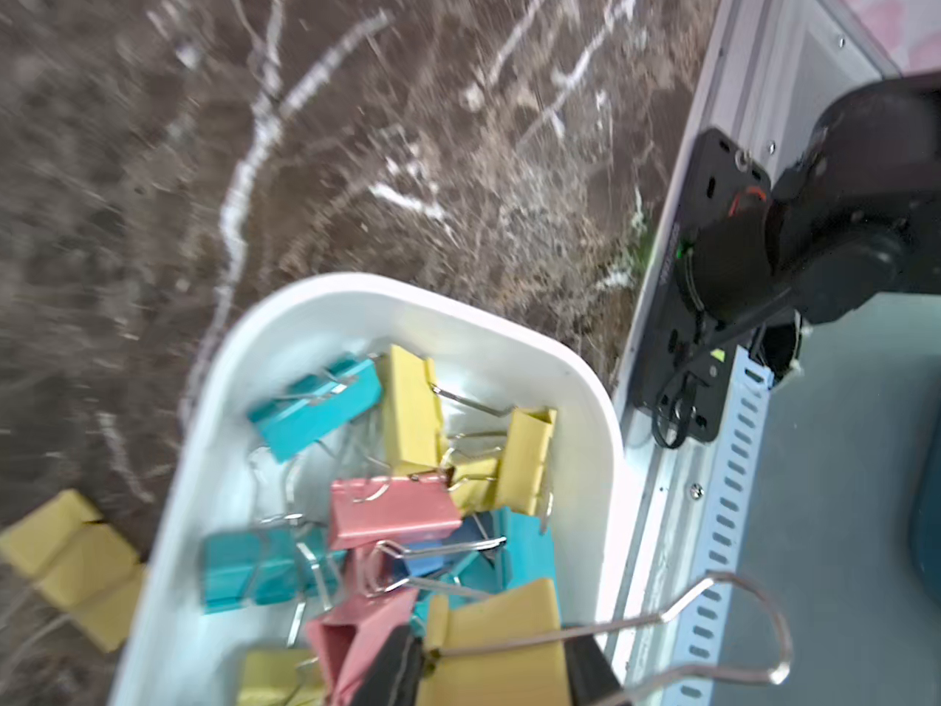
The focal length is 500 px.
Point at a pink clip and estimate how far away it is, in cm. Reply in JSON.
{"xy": [405, 510], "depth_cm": 20.3}
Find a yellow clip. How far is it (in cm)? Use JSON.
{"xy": [411, 402], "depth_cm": 21.7}
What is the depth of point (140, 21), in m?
0.21
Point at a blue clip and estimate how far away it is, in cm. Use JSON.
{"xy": [332, 396], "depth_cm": 20.5}
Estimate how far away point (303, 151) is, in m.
0.23
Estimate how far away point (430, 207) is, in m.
0.26
